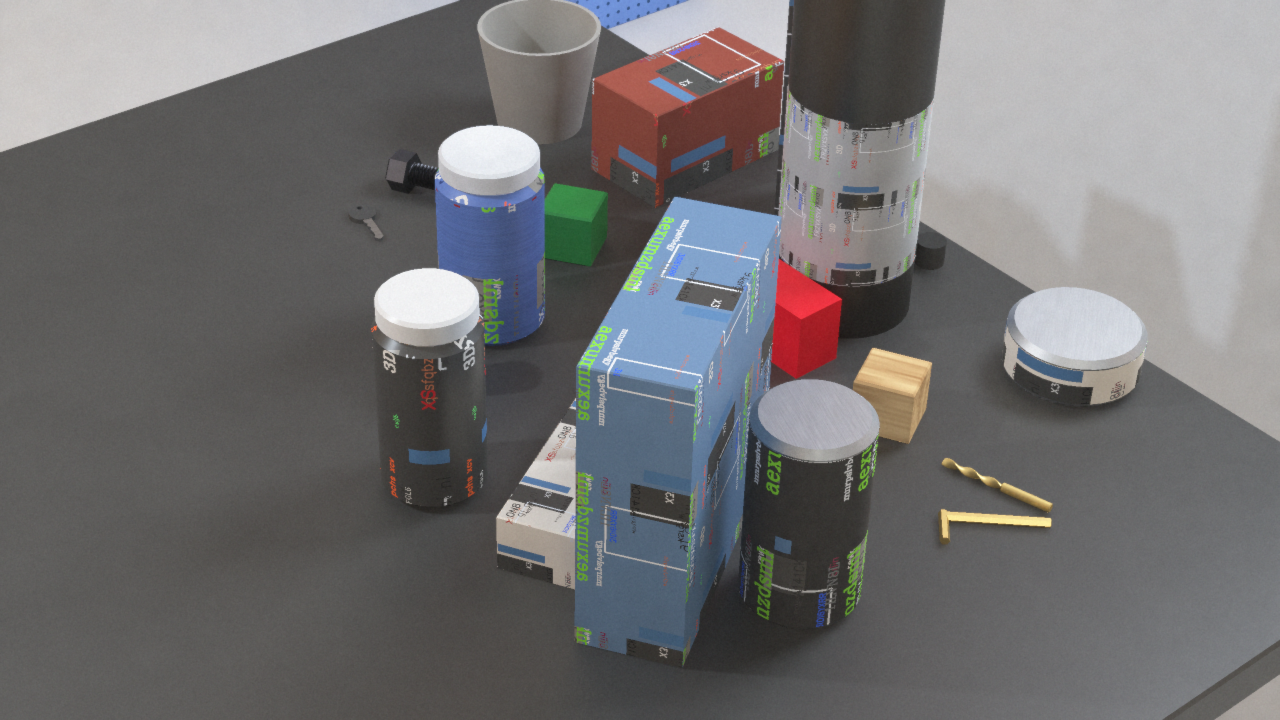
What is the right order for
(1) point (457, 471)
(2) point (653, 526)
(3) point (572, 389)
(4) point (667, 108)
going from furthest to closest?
1. (4) point (667, 108)
2. (3) point (572, 389)
3. (1) point (457, 471)
4. (2) point (653, 526)

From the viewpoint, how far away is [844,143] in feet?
4.15

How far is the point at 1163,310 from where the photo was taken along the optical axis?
1.81 meters

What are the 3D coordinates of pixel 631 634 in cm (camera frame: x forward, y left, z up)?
(110.6, 0.4, -14.2)

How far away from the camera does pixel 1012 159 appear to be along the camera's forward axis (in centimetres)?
189.3

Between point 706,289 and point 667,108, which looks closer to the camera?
point 706,289

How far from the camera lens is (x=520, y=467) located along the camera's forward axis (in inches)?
48.75

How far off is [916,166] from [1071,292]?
0.435 feet

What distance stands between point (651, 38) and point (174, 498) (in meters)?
1.99

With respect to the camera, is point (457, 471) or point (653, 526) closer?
point (653, 526)

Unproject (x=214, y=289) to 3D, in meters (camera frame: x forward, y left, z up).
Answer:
(1.376, 0.273, 0.045)

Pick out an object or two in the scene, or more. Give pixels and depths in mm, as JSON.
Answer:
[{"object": "jar", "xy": [430, 387], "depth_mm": 1150}, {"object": "hex key", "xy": [986, 519], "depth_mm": 1204}]

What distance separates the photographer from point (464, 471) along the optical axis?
46.98 inches

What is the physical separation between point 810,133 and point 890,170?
2.08 inches

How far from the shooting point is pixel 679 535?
3.467 feet

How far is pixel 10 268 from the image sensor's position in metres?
1.39

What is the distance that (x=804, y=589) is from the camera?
111.3 cm

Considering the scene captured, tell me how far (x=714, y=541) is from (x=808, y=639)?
0.236 ft
